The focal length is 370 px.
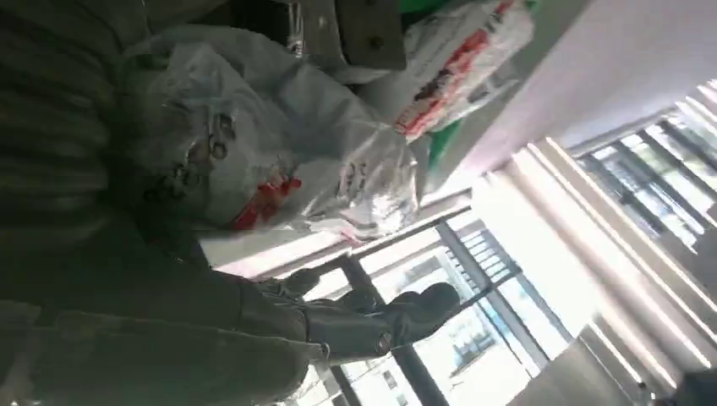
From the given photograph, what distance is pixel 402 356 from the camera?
9.857 feet
